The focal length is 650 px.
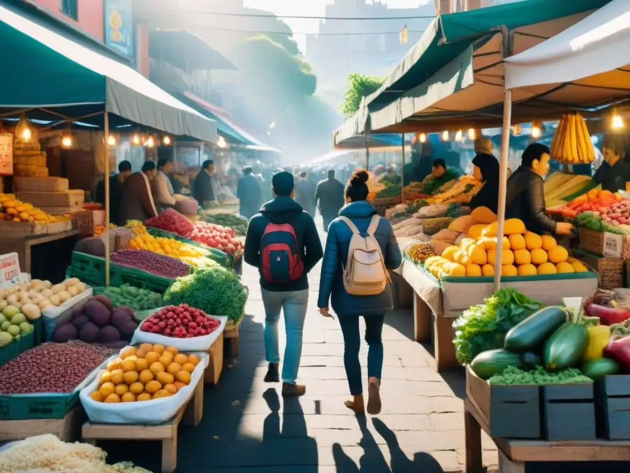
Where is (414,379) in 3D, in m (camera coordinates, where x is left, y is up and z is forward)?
(-0.94, -1.35, 6.12)

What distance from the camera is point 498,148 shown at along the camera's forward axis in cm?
1925

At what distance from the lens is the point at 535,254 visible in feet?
18.6

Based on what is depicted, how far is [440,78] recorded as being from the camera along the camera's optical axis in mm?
5785

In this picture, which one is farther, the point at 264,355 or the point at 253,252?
the point at 264,355

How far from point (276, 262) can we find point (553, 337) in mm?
2467

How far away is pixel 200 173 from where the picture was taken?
14.8m

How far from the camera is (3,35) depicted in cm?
577

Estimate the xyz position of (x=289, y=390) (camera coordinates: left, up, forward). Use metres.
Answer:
(0.22, -1.33, 5.62)

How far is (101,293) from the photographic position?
642cm

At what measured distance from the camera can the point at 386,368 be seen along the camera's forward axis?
21.3 feet

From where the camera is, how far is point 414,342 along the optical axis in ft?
24.5

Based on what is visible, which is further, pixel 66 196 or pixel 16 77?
pixel 66 196

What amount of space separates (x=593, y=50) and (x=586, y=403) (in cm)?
198

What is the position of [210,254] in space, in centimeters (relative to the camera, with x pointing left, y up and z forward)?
(145, -25, 893)

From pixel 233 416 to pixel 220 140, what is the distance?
1278 cm

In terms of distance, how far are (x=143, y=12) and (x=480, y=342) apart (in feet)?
66.4

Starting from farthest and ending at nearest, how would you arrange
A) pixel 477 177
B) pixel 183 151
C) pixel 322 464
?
pixel 183 151
pixel 477 177
pixel 322 464

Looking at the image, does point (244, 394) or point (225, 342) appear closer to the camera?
point (244, 394)

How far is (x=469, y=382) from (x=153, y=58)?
2482 cm

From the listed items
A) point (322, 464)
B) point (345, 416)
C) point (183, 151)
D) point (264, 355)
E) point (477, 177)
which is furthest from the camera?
point (183, 151)

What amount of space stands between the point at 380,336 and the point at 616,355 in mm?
2002

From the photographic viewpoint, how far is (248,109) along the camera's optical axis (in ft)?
245
